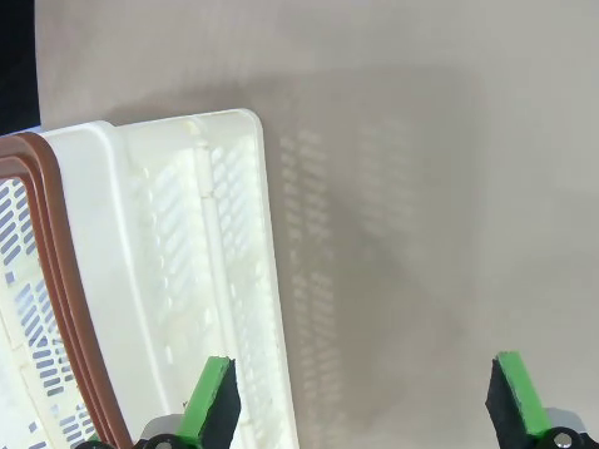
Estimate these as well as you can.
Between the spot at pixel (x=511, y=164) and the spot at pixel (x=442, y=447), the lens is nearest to the spot at pixel (x=511, y=164).
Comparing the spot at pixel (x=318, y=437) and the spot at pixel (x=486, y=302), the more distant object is the spot at pixel (x=318, y=437).
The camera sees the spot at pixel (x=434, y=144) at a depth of 12 inches.
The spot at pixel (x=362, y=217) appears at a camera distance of 13 inches.
